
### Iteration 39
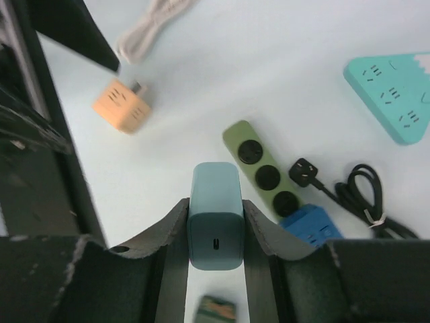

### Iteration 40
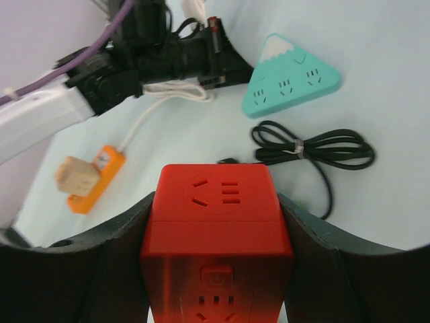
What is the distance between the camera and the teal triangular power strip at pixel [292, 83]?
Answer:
389 mm
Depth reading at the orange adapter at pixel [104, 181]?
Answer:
547 mm
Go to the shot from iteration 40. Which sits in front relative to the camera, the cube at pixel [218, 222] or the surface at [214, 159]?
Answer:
the cube at pixel [218, 222]
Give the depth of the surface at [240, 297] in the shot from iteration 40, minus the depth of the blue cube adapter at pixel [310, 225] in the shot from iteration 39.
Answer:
-200 mm
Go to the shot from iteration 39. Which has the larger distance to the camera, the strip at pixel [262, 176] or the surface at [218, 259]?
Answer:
the strip at pixel [262, 176]
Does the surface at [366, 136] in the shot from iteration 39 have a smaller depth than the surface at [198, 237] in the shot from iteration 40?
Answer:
no
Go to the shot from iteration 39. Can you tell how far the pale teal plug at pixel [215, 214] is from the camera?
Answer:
129 mm
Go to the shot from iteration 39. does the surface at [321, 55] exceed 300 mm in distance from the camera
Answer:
yes
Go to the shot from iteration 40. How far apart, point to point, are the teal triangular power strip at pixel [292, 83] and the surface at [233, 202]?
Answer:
318 mm
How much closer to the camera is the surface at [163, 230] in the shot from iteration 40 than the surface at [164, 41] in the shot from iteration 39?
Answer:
336 mm
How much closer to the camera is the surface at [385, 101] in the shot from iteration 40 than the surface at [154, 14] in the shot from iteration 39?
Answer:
91 mm
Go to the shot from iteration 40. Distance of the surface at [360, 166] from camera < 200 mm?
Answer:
no
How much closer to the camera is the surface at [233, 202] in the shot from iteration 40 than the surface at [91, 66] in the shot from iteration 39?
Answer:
333 mm
